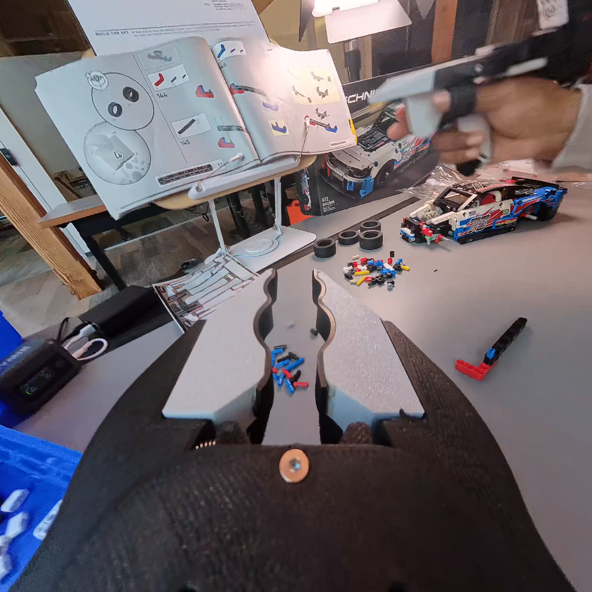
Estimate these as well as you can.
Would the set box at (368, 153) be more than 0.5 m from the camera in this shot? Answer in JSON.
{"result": true}
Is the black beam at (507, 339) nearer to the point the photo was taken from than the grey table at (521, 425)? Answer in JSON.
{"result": false}
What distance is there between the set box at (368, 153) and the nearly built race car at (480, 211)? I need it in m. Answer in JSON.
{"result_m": 0.313}
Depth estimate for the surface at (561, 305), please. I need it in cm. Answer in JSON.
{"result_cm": 28.1}
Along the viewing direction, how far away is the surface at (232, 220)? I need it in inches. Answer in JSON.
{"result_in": 129.8}
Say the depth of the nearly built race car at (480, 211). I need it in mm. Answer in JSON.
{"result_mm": 410}
